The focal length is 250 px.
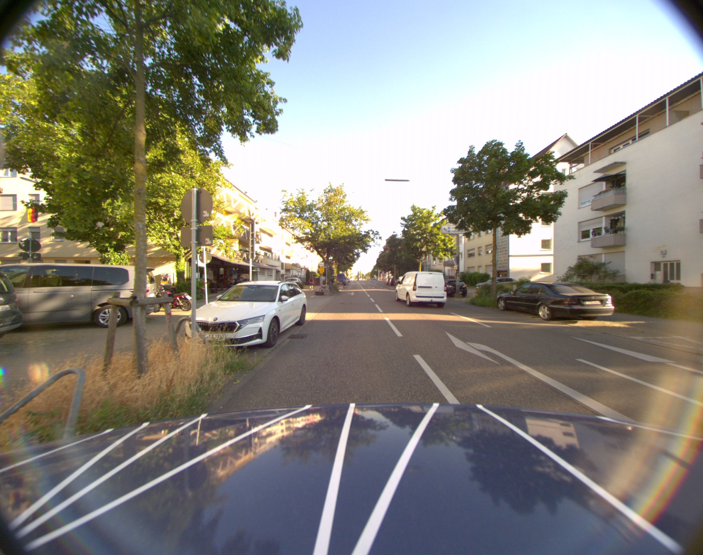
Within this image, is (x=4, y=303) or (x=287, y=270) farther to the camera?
(x=287, y=270)

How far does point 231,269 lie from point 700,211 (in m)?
40.5

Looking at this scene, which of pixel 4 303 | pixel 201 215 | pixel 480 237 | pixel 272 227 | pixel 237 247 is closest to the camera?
pixel 201 215

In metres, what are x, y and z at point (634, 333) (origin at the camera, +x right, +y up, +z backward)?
(8.22, -1.56, -7.21)

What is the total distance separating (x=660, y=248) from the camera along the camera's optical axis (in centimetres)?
1510

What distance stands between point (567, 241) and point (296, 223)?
24504 mm

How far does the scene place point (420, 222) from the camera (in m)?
28.3

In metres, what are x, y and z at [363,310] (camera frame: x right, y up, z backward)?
(0.51, -1.46, -11.74)

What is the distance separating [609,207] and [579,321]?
14835mm

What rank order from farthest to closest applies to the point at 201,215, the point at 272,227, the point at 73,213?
the point at 272,227 → the point at 73,213 → the point at 201,215

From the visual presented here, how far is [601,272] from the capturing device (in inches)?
675

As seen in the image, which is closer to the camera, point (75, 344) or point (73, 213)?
point (75, 344)

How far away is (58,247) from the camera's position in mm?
20416

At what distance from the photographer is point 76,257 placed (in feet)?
67.0

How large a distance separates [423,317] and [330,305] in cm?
647

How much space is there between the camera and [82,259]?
20622 mm

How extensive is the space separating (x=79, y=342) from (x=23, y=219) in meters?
25.6

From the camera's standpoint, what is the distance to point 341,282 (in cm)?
4382

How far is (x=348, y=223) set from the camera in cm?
2754

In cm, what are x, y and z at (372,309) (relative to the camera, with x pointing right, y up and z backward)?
(96, -146, -1226)

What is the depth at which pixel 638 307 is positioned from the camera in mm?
9893

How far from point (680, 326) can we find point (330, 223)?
2219cm
